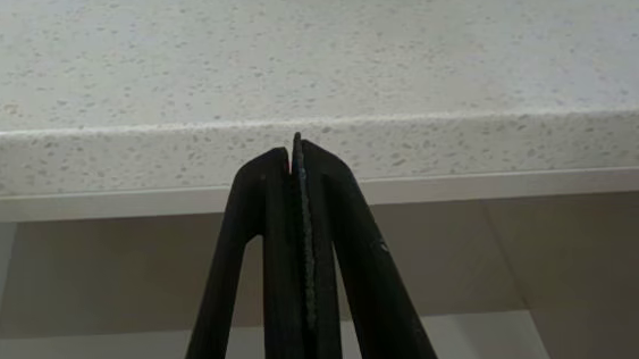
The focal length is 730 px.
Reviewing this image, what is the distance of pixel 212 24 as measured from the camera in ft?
1.339

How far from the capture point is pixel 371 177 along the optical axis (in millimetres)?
383

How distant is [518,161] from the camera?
1.286ft

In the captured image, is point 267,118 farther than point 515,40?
No

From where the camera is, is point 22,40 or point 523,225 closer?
point 22,40

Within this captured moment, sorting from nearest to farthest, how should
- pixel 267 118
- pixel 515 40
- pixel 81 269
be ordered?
pixel 267 118, pixel 515 40, pixel 81 269

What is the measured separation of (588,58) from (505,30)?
4.6cm

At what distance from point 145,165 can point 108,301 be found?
402mm

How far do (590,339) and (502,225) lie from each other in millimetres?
194

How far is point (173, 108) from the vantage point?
0.350 m

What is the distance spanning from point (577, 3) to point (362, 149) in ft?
0.597

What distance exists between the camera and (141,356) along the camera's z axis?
67.2 cm

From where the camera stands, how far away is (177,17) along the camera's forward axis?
1.351ft

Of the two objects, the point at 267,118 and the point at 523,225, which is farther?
the point at 523,225

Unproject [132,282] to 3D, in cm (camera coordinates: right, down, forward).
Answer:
(-19.2, 10.6, 72.8)

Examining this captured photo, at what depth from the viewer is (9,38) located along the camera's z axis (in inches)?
15.04

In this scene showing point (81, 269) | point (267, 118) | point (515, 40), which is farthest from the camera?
point (81, 269)

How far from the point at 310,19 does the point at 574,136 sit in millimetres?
154

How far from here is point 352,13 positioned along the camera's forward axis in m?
0.430

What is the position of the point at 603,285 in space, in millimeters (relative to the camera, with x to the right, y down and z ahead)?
(234, 90, 635)

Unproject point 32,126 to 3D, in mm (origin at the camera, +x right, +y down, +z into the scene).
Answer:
(-135, -25, 331)

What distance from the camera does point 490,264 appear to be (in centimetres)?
80.2

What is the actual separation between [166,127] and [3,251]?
0.451 metres
